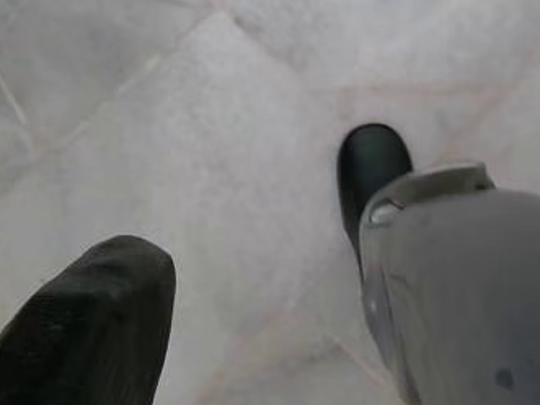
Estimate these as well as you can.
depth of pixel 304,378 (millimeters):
627
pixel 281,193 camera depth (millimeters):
611
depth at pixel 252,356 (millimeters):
629
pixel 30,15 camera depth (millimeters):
620
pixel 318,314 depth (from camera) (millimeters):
619
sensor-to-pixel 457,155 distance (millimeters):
592
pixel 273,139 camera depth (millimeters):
607
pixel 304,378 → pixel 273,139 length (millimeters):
229
